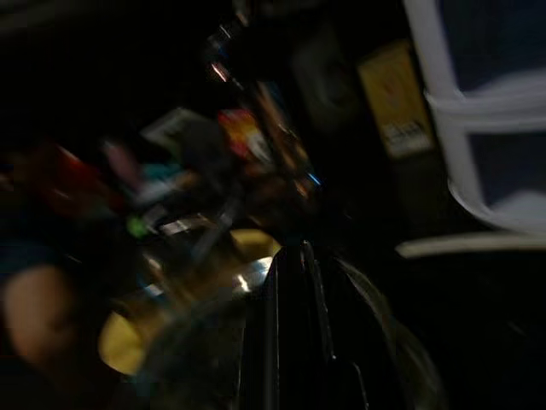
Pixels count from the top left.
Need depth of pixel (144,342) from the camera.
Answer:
roughly 33.6 centimeters
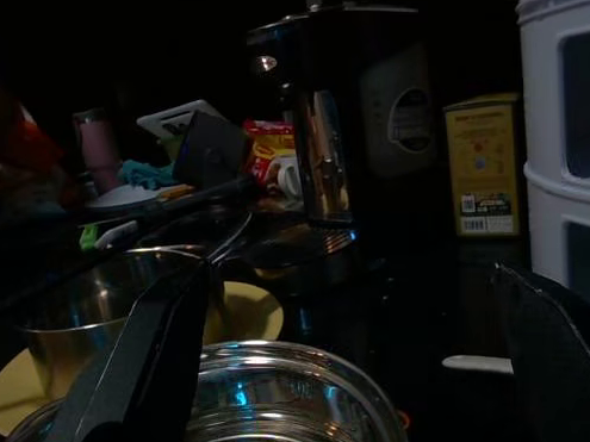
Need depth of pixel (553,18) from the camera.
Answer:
roughly 24.2 centimeters
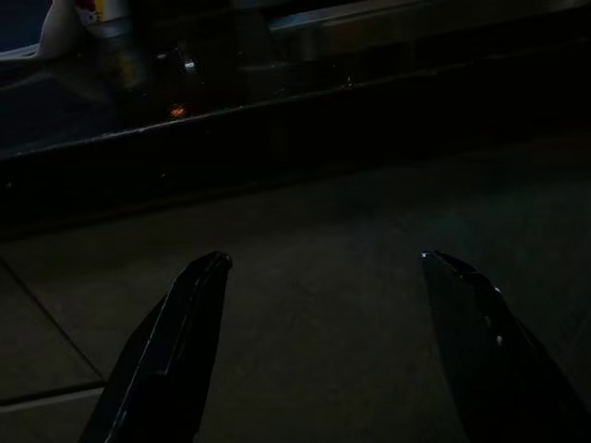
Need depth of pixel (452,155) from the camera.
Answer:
roughly 24.9 centimeters
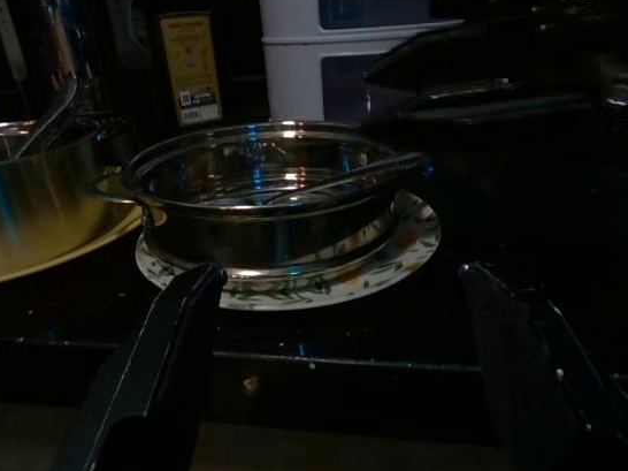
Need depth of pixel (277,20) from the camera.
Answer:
roughly 49.1 centimeters
